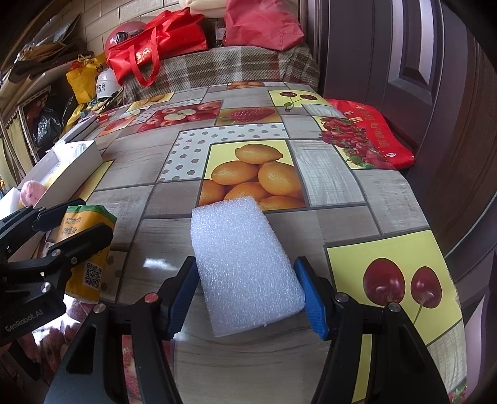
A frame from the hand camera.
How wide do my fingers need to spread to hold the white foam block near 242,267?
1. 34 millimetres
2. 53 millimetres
2.

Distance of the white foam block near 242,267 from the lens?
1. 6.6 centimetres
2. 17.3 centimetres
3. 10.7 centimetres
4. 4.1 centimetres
3.

